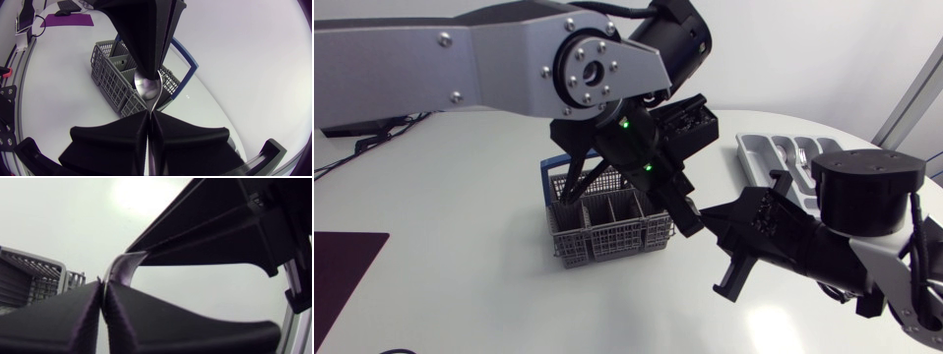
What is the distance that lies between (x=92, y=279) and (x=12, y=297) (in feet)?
0.350

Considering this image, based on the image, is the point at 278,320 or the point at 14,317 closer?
the point at 14,317

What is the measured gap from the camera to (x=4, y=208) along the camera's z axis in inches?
12.42

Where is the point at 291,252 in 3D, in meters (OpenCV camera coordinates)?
(0.070, -0.004, 0.113)

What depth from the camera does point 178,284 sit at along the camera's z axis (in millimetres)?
321

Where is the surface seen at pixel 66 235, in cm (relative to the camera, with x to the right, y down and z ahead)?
(-12.2, -4.1, 31.8)

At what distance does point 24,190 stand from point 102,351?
264 millimetres

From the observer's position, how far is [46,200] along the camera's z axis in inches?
12.83

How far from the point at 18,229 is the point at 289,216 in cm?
33.5

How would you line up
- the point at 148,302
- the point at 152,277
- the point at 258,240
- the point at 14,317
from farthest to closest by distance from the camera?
the point at 152,277, the point at 258,240, the point at 148,302, the point at 14,317

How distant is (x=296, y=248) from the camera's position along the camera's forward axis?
11.4 centimetres

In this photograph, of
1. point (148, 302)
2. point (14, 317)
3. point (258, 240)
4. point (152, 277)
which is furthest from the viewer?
point (152, 277)

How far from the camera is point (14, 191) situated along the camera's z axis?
323mm

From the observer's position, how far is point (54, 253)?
1.021ft

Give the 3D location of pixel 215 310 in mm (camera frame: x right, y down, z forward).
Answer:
(80, 60, 319)

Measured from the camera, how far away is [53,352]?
38 mm

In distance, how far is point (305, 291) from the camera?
13.2 centimetres

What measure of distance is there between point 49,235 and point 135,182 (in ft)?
0.485

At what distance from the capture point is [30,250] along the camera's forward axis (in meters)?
0.308

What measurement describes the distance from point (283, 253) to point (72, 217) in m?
0.286

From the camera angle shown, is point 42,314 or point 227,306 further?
point 227,306

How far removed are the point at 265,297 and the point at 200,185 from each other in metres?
0.279

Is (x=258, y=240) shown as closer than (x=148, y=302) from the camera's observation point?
No
